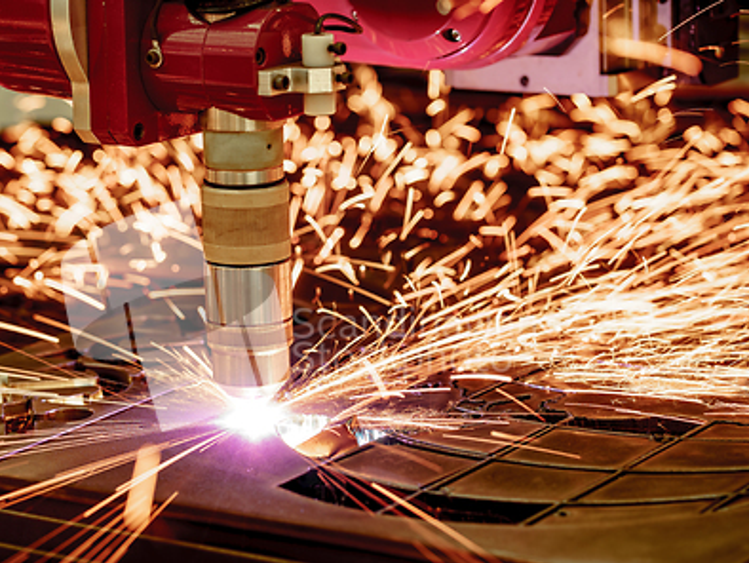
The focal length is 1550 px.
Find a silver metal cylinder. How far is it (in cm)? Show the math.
Position in the image: (246, 253)
Opposite edges: (238, 116), (253, 398)
Size in pixels = √((253 − 238)² + (398 − 116)²) = 282 px
True size ≈ 16.5 cm
Distance from the camera = focal length × true size / size in pixels = 1550 × 16.5 / 282 = 90.7 cm
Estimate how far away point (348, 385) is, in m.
1.09
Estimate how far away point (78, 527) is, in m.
0.89
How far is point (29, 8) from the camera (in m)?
0.87
